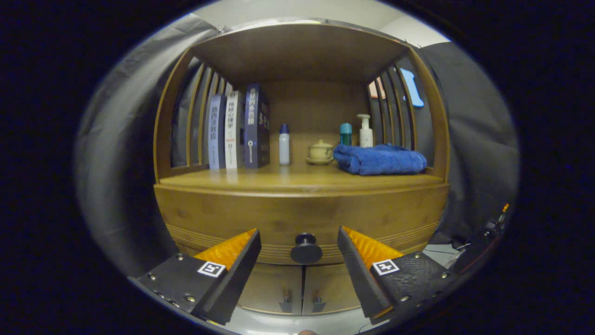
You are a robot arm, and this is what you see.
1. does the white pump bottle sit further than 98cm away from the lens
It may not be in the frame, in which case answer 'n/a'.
nope
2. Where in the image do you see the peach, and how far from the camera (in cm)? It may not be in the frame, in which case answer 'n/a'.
n/a
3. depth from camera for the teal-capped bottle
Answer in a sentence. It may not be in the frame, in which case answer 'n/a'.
I'd say 44.7cm.
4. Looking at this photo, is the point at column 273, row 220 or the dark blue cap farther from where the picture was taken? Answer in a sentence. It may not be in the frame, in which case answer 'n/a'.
The farther one is the dark blue cap.
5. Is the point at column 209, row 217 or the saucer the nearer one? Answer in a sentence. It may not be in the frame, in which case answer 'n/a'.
The point at column 209, row 217 is closest.
